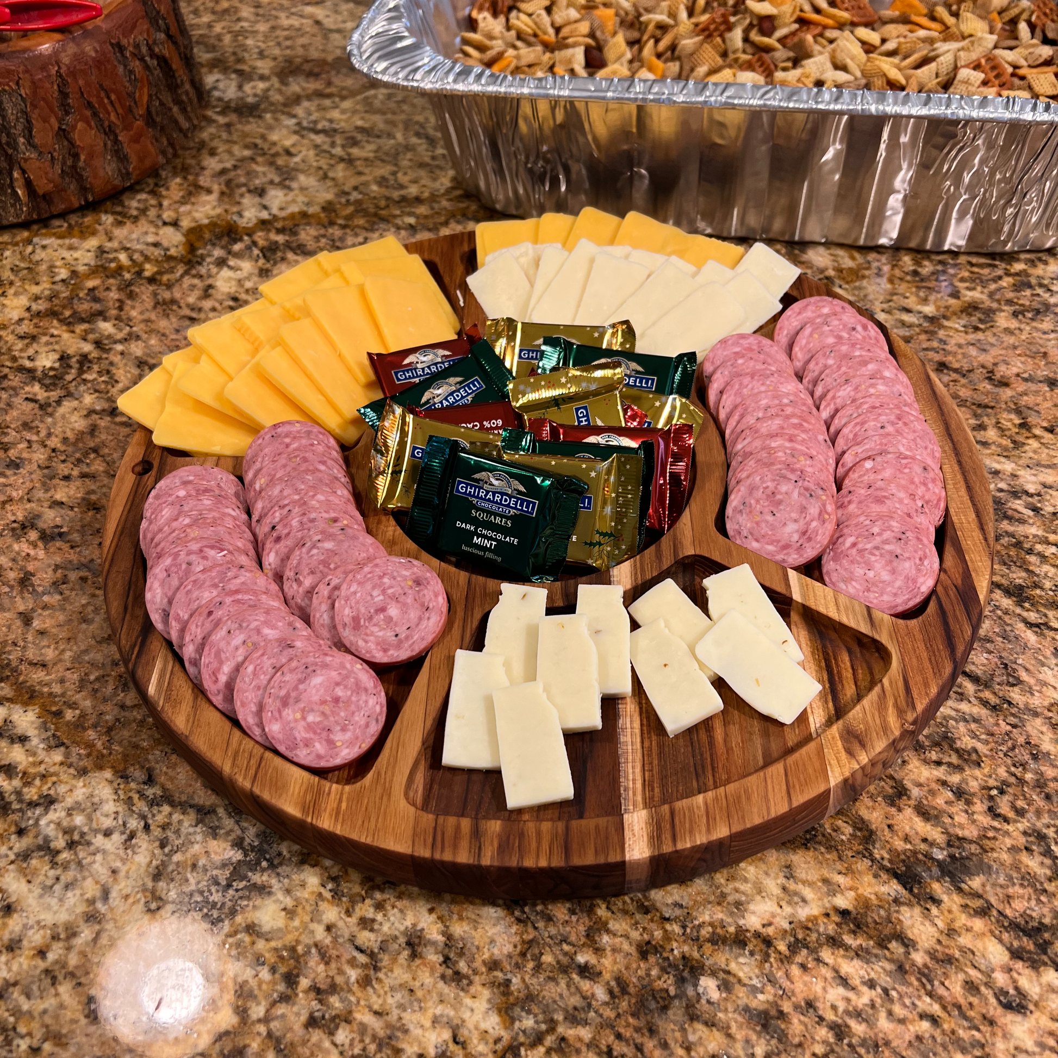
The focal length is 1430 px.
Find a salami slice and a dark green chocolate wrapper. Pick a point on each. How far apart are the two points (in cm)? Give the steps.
Salami slice: at (881, 562), depth ≈ 54.3 cm
Dark green chocolate wrapper: at (493, 511), depth ≈ 56.9 cm
Gap across the image ≈ 15.0 cm
Depth gap = 56.9 − 54.3 = 2.6 cm
Total distance = √(gap across the image² + depth gap²) = √(15.0² + 2.6²) = 15.2 cm
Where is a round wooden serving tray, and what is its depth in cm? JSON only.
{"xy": [629, 753], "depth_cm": 51.4}
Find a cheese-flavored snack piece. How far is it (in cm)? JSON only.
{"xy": [530, 747], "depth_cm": 49.8}
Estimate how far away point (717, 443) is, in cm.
60.7
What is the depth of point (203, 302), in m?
0.76
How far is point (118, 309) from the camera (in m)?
0.76
